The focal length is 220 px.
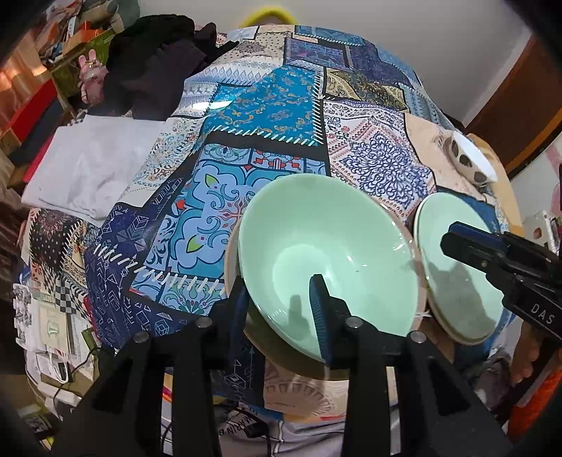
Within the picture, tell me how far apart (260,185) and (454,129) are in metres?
0.602

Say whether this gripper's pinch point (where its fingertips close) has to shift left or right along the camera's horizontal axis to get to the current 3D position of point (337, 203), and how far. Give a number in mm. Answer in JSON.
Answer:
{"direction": "right", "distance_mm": 46}

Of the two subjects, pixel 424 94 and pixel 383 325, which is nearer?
pixel 383 325

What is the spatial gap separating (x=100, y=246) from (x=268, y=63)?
1.666 ft

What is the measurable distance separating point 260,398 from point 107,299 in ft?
0.573

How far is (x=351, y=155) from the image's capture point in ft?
0.916

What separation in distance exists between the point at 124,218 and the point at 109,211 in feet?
0.776

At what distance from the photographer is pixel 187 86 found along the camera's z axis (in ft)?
1.284

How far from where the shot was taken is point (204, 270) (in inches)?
6.89

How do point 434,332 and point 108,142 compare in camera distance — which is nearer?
point 434,332

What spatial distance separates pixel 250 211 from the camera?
135mm

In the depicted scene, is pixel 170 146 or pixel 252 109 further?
pixel 170 146

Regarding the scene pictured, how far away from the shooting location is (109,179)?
1.167ft

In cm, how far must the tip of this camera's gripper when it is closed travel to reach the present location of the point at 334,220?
7.4

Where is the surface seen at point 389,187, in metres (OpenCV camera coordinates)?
(0.136, -0.050, 0.247)

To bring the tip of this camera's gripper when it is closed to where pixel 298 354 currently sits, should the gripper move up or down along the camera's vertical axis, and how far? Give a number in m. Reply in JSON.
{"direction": "down", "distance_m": 0.037}

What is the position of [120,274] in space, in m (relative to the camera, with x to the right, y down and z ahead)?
(-0.152, 0.044, 0.158)

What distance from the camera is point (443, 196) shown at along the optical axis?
220mm

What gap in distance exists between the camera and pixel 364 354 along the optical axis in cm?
5.9

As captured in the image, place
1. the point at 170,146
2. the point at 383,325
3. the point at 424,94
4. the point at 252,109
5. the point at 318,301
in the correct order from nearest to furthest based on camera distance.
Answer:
the point at 318,301, the point at 383,325, the point at 252,109, the point at 170,146, the point at 424,94

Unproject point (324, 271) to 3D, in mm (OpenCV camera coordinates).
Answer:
(34, 35, 168)

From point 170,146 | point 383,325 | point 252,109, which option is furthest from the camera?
point 170,146

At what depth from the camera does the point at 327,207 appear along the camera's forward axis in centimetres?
17.2

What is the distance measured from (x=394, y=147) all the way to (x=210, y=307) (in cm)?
32.5

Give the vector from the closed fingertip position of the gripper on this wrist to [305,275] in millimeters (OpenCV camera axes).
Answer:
(18, 2, 31)

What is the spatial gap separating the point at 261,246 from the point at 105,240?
17.3 cm

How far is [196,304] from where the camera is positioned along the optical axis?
164 mm
